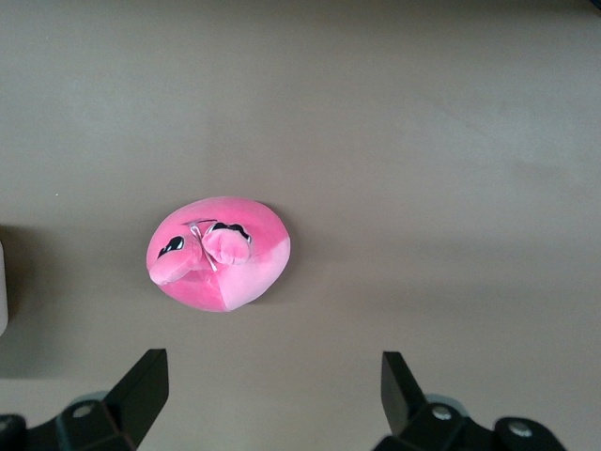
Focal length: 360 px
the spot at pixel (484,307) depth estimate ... 576 mm
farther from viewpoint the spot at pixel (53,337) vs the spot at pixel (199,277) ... The spot at pixel (53,337)
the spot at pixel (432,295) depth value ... 572 mm
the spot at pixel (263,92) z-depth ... 518 mm
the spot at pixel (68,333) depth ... 577 mm
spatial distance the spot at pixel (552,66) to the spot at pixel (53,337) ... 865 mm
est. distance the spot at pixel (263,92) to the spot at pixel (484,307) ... 475 mm
